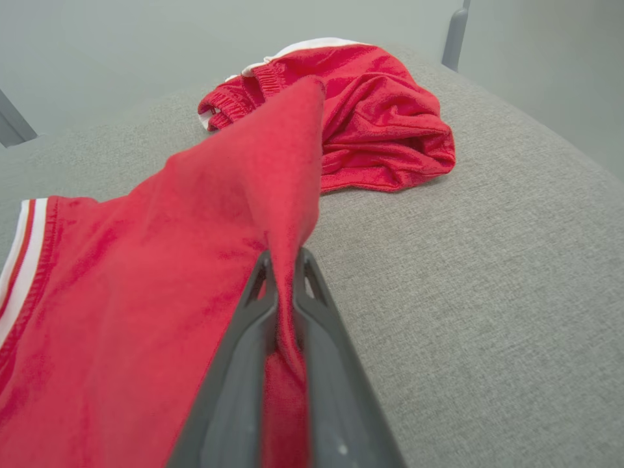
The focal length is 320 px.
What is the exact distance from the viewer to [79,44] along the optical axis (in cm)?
50.6

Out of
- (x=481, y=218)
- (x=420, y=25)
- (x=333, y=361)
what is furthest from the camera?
(x=420, y=25)

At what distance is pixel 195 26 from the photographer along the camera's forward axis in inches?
22.11

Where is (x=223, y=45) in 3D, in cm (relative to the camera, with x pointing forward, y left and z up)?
(60.3, 17.0, 36.6)

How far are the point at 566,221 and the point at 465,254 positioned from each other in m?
0.075

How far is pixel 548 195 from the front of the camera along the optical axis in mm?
233

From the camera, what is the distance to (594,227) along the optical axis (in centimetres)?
21.7

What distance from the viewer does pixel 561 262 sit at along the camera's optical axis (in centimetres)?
20.1

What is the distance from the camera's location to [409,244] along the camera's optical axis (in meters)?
0.205

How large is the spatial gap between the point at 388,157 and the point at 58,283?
0.218 meters

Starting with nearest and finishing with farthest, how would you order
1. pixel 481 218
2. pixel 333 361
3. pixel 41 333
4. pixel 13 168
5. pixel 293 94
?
1. pixel 333 361
2. pixel 293 94
3. pixel 41 333
4. pixel 481 218
5. pixel 13 168

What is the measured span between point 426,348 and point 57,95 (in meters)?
0.726

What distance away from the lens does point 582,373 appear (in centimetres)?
16.6

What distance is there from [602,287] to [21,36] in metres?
0.782

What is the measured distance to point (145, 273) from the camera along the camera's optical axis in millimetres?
146

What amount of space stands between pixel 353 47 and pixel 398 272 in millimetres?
208

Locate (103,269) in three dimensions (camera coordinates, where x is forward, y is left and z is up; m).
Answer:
(0.161, 0.112, -0.019)

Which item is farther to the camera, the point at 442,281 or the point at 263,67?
the point at 263,67

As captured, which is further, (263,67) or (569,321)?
(263,67)

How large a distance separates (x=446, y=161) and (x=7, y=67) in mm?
708

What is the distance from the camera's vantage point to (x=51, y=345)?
0.472 ft

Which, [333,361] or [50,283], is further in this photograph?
[50,283]

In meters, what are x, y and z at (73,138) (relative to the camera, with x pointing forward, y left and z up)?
(0.312, 0.253, 0.102)
